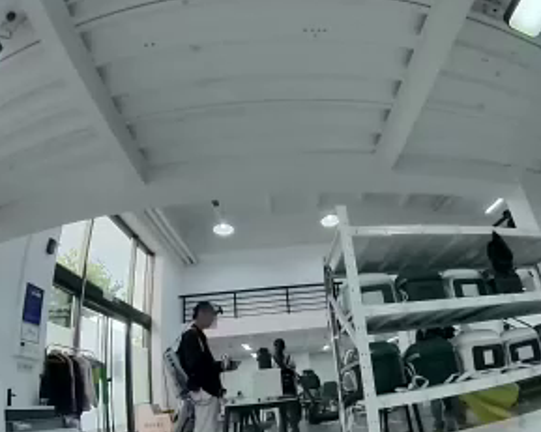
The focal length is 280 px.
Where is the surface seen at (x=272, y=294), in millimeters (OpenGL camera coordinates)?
(22, -2012, -7204)

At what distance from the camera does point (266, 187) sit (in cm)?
236.3

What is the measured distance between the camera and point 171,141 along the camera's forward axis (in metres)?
2.203

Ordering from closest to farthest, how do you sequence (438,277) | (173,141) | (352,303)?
1. (352,303)
2. (438,277)
3. (173,141)

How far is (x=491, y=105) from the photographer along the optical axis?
1.858 metres

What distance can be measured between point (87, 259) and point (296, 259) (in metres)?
5.027

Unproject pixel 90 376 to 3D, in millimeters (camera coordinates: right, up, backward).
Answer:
(-2486, -1907, -3085)

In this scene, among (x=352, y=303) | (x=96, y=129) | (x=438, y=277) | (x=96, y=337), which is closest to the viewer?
(x=352, y=303)

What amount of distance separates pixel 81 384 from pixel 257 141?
3.481 metres

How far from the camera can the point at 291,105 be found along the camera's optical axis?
2025 millimetres

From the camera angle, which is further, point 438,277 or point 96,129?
point 96,129

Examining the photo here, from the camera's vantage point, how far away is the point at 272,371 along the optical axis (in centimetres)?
217.7

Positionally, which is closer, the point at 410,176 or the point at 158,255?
the point at 410,176

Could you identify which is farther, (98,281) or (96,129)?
(98,281)

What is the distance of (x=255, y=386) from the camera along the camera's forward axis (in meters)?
2.092

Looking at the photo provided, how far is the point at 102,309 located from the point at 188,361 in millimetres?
3300

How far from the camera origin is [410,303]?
1162 millimetres

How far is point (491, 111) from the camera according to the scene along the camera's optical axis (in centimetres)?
190.4

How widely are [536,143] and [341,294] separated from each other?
2.438 metres

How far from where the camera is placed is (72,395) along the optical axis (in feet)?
8.619

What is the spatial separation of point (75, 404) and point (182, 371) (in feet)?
6.328

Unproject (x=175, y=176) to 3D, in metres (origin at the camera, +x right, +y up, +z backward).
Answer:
(-0.754, 0.331, -2.340)

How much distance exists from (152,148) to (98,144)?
1.369 feet
